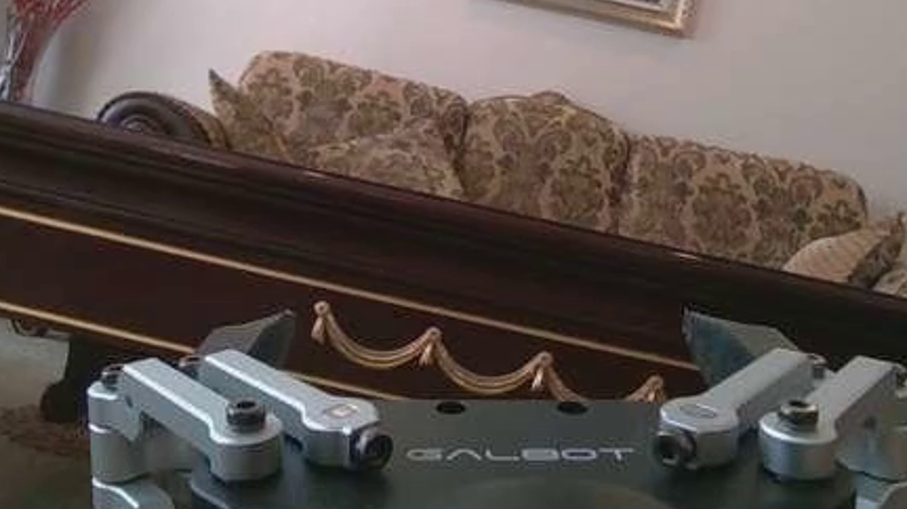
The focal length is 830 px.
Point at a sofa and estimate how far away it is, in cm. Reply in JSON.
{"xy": [525, 158], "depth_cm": 262.3}
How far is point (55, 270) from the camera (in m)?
0.82
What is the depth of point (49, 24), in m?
2.90
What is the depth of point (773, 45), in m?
2.96
